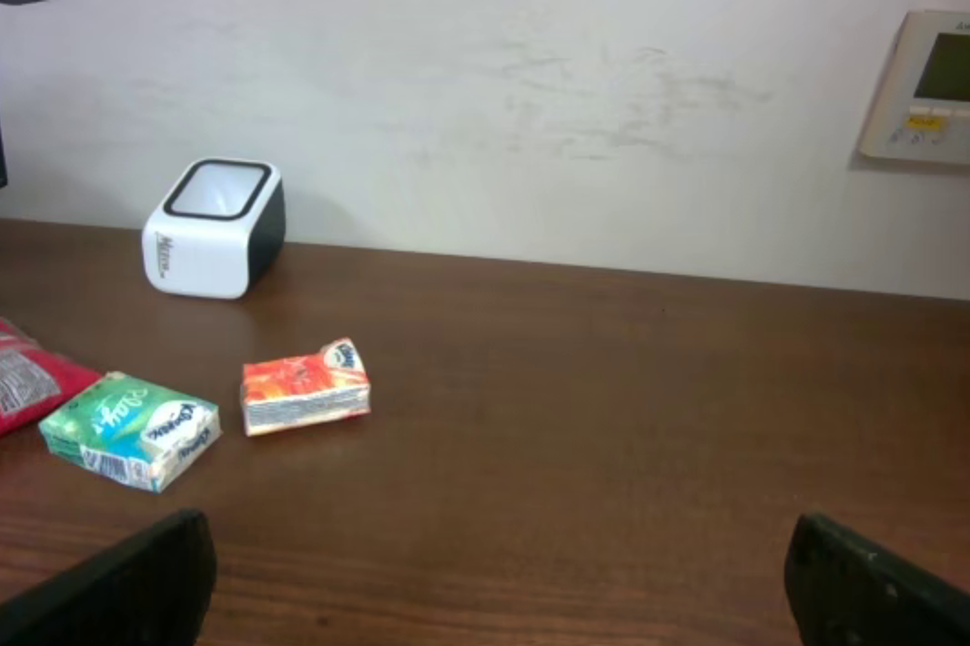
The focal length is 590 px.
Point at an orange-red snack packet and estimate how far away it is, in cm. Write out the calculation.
Location: (306, 390)
Endpoints: (243, 401), (364, 374)
Size in the image = sqrt((364 - 243)**2 + (401 - 374)**2) = 124 px
Real size ~ 7.1 cm
Distance from the camera = focal length * real size / size in the image = 590 * 7.1 / 124 = 33.8 cm
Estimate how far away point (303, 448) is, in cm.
35.5
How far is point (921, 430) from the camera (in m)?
0.420
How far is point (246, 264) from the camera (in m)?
0.490
